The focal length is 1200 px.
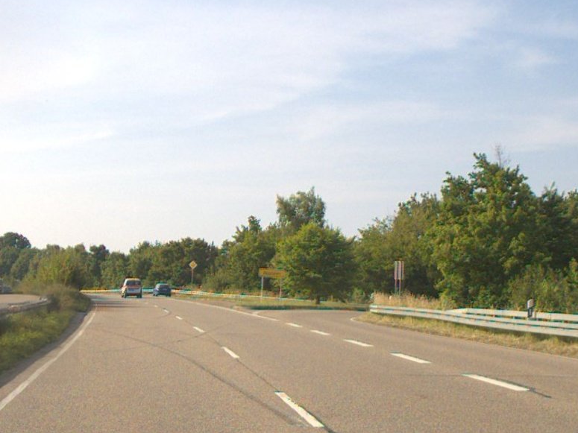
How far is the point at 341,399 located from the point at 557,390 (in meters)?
3.70

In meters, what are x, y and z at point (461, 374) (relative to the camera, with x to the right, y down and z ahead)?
(2.87, 2.53, 20.34)

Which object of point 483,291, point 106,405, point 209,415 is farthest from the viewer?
point 483,291

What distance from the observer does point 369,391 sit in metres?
17.1

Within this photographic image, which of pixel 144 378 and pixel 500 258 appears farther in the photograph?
pixel 500 258

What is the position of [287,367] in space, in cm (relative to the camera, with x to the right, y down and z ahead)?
(-3, 256, 2136)

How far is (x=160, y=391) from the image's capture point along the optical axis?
644 inches

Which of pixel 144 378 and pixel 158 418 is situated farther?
pixel 144 378

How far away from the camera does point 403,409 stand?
14611 mm

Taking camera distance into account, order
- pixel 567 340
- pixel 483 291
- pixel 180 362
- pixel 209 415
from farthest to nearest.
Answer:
pixel 483 291, pixel 567 340, pixel 180 362, pixel 209 415

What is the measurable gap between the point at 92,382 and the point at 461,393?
536 cm

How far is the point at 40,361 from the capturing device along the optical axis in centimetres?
2227

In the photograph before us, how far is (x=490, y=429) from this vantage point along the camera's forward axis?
12774 mm

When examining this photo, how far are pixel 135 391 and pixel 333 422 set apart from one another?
411 centimetres

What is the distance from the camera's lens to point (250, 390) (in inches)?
667

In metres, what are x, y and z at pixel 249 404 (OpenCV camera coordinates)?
(-0.50, 2.25, 15.02)

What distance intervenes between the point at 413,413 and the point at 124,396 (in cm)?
408

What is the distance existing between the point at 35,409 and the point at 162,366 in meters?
7.49

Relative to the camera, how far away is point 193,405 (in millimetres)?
14628

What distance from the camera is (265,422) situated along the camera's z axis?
42.9ft

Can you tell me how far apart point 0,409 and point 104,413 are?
4.26ft

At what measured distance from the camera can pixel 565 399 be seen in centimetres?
1641

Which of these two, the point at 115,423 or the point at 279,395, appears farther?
the point at 279,395
